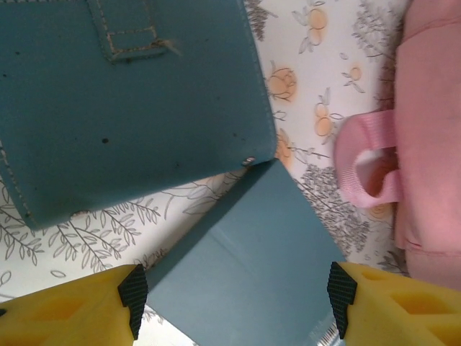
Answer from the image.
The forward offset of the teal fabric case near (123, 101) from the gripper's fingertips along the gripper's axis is 3.3 cm.
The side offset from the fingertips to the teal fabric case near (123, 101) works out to 4.2 cm left.
